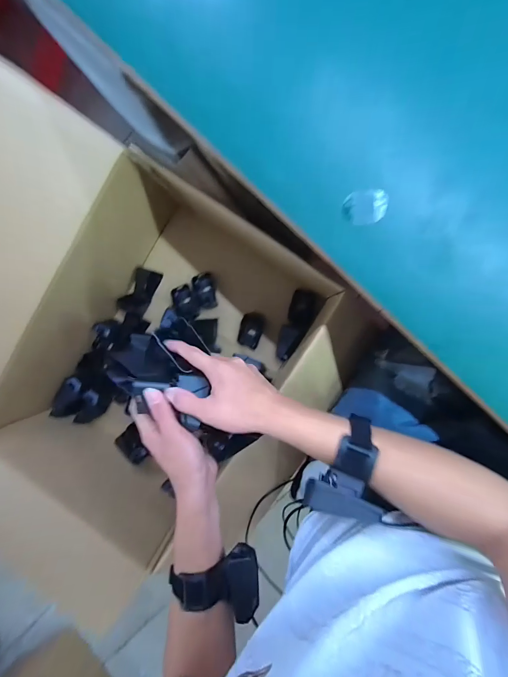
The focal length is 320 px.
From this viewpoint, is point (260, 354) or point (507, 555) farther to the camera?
point (260, 354)

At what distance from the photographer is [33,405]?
0.583 m

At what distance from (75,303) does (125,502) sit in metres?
0.469

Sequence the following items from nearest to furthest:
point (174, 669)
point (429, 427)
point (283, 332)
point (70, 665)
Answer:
point (174, 669), point (429, 427), point (283, 332), point (70, 665)

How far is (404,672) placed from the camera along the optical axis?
8.25 inches

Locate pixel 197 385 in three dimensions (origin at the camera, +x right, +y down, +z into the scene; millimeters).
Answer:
(-64, 53, 365)

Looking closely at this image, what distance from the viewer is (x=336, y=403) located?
52.9 centimetres

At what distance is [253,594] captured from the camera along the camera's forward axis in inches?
14.03

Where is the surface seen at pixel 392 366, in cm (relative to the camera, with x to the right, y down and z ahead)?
(19.3, 4.0, 44.8)

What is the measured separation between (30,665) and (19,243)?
5.187 ft

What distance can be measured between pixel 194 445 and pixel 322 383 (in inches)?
8.25

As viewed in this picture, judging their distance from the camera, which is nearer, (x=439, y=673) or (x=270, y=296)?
(x=439, y=673)

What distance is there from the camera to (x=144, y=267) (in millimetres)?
642

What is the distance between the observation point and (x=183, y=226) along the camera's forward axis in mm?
625

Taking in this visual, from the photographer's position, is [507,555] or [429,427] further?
[429,427]

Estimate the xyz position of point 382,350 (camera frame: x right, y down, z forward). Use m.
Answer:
(0.185, 0.018, 0.464)

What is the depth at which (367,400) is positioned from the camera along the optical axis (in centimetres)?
46.1

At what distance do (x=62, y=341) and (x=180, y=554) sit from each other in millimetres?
400

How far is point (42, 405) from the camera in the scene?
1.989ft

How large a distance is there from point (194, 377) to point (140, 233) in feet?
1.112

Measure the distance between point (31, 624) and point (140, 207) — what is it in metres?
1.797

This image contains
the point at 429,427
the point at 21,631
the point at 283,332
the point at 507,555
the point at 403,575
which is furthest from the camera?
the point at 21,631

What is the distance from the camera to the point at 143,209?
54.4 centimetres
